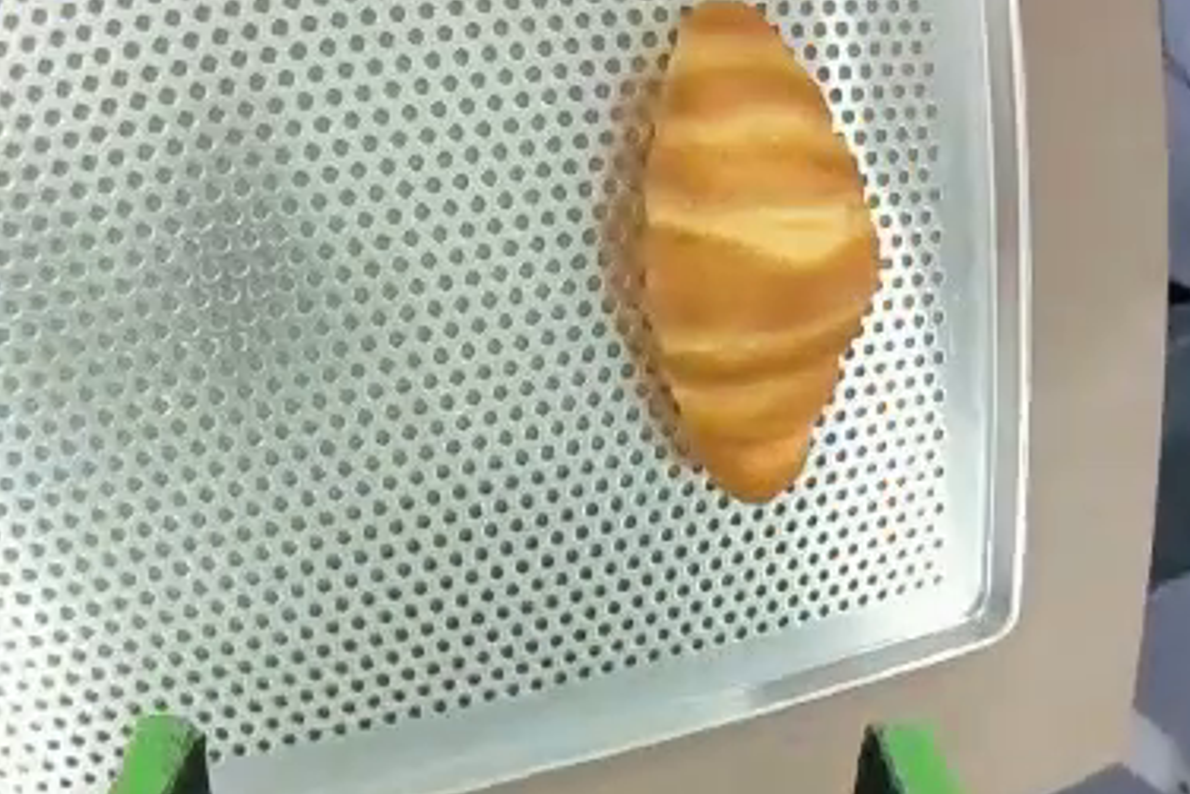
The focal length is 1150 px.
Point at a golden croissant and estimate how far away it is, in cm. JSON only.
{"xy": [757, 219], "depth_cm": 29.4}
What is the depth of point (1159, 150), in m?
0.383
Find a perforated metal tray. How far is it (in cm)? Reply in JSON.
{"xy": [159, 150], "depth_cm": 29.4}
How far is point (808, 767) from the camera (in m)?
0.406
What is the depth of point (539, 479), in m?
0.348
